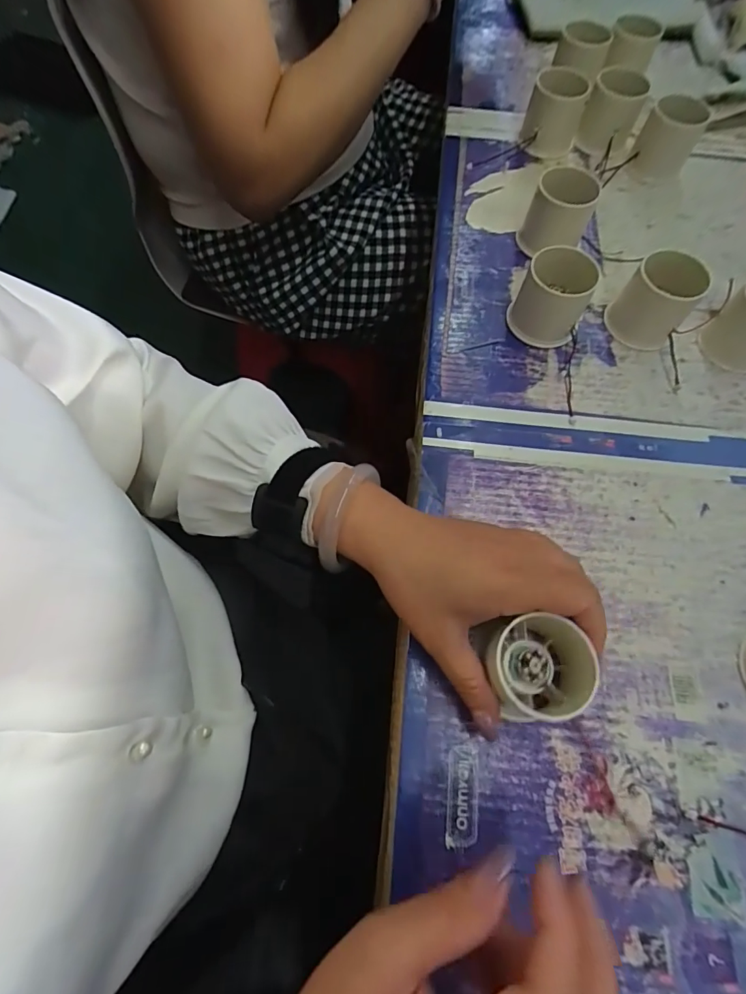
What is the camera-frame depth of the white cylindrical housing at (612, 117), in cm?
43.4
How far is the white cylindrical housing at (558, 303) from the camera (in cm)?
34.3
